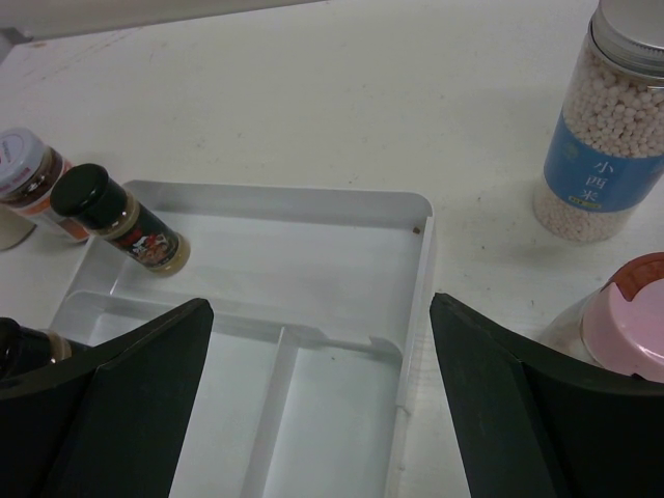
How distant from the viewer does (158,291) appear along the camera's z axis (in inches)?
13.28

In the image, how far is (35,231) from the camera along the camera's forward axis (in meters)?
0.413

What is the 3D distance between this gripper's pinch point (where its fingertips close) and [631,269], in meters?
0.120

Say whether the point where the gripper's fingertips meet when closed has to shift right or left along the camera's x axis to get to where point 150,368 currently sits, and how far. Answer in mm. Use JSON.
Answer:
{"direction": "left", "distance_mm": 40}

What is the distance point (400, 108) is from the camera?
0.364 meters

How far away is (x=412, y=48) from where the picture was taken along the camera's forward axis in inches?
15.56

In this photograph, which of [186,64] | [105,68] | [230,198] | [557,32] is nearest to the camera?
[230,198]

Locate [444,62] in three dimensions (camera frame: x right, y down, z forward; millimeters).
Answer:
(103, -176, 376)

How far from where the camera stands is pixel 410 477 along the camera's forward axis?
0.769ft

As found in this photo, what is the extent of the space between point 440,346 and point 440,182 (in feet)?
0.679

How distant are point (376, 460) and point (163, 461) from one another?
165 millimetres

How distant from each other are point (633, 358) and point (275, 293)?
0.734 feet

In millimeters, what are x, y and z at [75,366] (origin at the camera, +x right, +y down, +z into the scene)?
(-54, 24, 84)

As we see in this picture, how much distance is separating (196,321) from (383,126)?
278mm

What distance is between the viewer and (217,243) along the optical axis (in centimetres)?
34.4

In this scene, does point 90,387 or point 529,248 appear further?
point 529,248

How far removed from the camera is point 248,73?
1.450 feet

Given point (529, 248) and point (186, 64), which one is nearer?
point (529, 248)

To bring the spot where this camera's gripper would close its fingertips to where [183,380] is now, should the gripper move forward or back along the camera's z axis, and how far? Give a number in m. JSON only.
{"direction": "back", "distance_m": 0.029}

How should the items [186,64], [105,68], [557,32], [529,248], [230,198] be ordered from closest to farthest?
[529,248] → [230,198] → [557,32] → [186,64] → [105,68]

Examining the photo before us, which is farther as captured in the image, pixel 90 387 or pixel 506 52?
pixel 506 52

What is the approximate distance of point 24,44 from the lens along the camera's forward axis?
0.621m

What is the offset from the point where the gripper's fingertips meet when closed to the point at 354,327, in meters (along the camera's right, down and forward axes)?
(0.019, 0.032, 0.132)

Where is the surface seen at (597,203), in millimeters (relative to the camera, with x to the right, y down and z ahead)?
(150, -28, 230)

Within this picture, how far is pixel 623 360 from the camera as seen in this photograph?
0.151 metres

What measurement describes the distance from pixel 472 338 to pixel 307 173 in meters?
0.274

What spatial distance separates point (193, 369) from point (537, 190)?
0.247 m
